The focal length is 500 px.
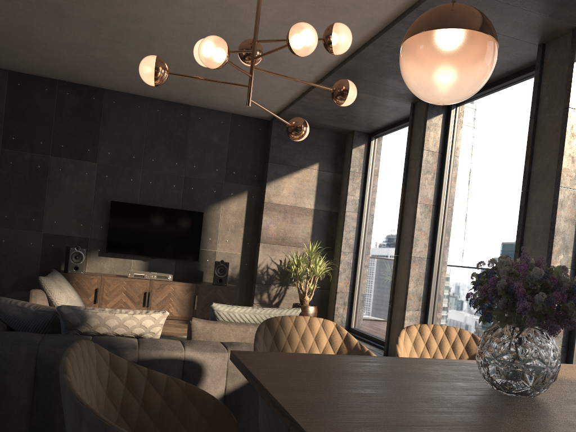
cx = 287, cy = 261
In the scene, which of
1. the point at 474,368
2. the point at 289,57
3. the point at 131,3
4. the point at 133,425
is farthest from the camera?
the point at 289,57

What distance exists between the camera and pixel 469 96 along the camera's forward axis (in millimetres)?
1254

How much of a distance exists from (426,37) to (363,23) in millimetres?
3300

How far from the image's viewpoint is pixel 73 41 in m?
5.18

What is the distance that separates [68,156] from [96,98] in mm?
881

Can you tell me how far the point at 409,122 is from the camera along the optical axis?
5.87 metres

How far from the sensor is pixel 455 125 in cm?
551

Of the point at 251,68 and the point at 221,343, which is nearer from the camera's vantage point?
the point at 221,343

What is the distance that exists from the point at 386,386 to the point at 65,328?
1715 mm

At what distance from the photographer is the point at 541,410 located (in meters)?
1.22

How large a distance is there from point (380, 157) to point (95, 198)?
4.01 meters

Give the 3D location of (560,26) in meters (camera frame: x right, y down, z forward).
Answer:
(2.05, -1.77, 3.73)

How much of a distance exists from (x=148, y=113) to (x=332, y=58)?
3.12 meters

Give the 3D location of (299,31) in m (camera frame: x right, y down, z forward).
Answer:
(0.07, -1.35, 2.90)

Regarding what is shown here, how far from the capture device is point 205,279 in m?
7.29

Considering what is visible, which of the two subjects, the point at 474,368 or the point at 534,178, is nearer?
the point at 474,368

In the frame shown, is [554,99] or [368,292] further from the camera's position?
[368,292]

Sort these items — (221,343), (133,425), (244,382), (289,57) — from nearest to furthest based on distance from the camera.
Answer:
(133,425)
(244,382)
(221,343)
(289,57)

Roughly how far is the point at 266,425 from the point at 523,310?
903 millimetres

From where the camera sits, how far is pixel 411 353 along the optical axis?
7.26ft

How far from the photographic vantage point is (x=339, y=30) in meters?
3.11

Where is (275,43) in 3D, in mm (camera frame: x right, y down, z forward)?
(-115, -2065, 4707)

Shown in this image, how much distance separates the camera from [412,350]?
2.22m
